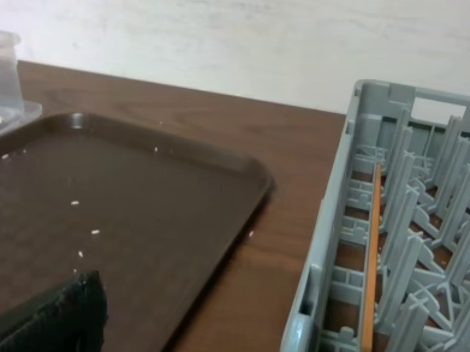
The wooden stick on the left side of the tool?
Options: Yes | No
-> No
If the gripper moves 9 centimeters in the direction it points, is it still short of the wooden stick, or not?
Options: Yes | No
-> Yes
